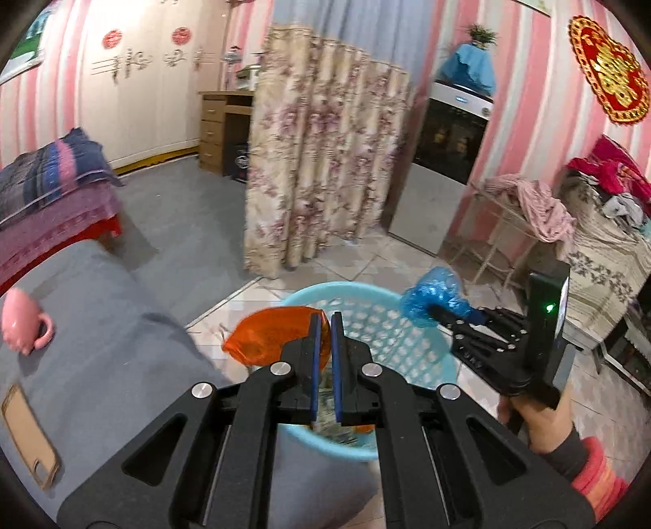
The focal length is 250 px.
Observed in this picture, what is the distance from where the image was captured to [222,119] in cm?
164.7

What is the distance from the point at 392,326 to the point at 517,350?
22.9cm

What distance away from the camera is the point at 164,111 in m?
1.800

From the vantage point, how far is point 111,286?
0.888 feet

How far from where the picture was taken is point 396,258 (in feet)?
4.556

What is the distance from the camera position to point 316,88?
26.14 inches

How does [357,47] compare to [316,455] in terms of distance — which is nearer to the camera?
[316,455]

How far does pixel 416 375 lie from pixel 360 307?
0.466 ft

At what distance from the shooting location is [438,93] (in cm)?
103.7

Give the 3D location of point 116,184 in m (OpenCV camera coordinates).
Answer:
(-0.936, -0.337, 0.801)

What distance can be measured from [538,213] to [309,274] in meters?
1.118

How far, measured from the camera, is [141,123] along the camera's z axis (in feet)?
5.448

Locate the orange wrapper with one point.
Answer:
(273, 336)

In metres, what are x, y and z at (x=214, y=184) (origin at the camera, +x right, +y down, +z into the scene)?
(-0.875, -0.589, 1.792)

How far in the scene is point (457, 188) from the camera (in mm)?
1227

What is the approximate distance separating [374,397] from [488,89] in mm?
1574

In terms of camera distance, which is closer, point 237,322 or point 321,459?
point 321,459

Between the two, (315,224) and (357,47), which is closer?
(357,47)
